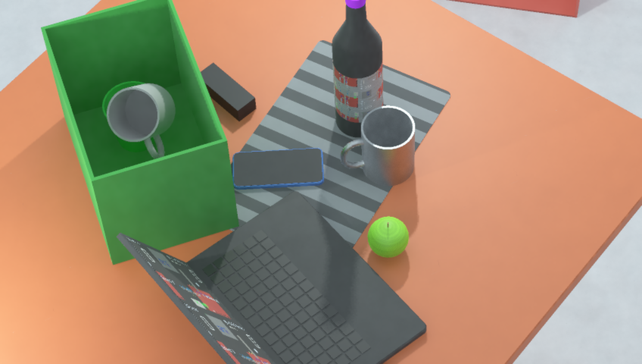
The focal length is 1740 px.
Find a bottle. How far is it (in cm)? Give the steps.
Position in the image: (356, 69)
Opposite edges: (333, 69), (382, 67)
Apparent size = √((382 − 333)² + (69 − 67)²) = 49 px
Physical size ≈ 7.4 cm
Distance = focal length × physical size ÷ apparent size = 1740 × 7.4 ÷ 49 = 262.8 cm
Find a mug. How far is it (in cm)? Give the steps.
Position in the image: (384, 146)
Opposite edges: (368, 177), (404, 111)
Apparent size = √((404 − 368)² + (177 − 111)²) = 75 px
Physical size ≈ 11.8 cm
Distance = focal length × physical size ÷ apparent size = 1740 × 11.8 ÷ 75 = 273.8 cm
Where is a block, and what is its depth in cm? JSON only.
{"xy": [228, 92], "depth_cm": 275.9}
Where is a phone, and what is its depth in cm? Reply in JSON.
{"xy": [278, 168], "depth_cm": 269.4}
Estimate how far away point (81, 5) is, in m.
3.985
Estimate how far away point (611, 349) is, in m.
3.421
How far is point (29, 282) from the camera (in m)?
2.604
